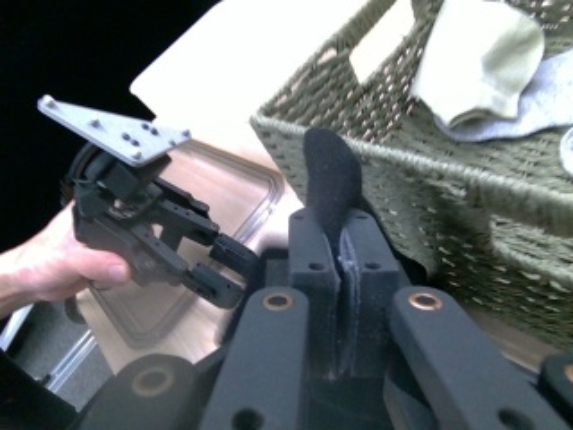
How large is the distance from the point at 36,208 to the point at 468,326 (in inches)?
56.32

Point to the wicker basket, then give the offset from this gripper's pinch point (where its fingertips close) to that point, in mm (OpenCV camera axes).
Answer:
(487, 180), offset (61, -18, 24)

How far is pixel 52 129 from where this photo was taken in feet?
3.910

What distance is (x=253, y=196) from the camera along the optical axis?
1.248ft

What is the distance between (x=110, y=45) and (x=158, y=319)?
1165 millimetres

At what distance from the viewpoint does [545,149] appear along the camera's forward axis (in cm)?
25.9

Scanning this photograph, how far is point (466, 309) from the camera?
22.7 centimetres

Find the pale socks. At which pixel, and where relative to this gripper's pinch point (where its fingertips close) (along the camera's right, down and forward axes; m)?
[487,61], offset (0.131, -0.114, 0.157)

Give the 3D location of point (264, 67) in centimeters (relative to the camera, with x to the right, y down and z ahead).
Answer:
(-2.8, -18.8, 49.4)

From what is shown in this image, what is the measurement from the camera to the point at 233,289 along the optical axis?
277 millimetres

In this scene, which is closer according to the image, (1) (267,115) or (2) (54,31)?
(1) (267,115)

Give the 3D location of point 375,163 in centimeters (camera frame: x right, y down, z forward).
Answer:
(4.1, -2.3, 17.7)

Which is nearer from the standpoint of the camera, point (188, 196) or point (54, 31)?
point (188, 196)

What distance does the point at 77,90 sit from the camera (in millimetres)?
1202

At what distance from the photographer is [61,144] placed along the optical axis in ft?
4.010

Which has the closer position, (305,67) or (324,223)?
(324,223)

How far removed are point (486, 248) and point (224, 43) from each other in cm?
49.5

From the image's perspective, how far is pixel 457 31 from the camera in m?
0.283

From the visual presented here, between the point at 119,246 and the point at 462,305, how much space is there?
0.225 metres
